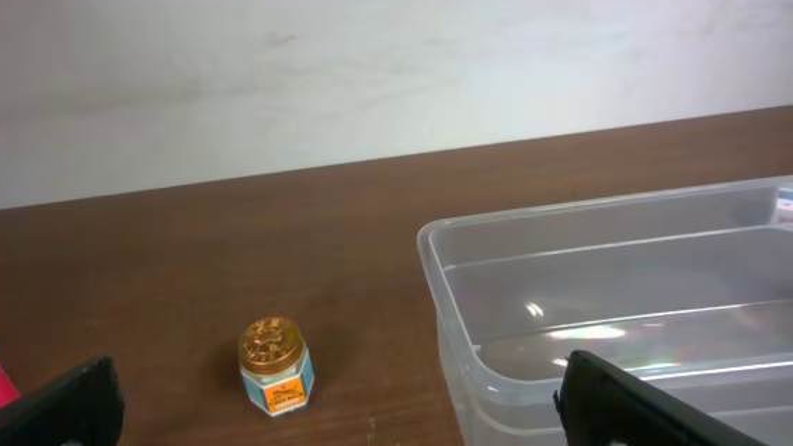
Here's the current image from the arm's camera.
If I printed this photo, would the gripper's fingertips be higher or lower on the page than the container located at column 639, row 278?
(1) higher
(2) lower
(2)

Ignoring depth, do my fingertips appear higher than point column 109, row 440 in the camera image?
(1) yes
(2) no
(1)

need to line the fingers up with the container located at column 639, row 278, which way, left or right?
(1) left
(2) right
(2)

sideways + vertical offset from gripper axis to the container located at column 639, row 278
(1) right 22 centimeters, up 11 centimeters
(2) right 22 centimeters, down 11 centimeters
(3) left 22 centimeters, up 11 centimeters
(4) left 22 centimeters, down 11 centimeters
(2)

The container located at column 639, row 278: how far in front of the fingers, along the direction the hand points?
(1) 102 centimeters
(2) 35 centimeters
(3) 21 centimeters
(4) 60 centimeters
(3)

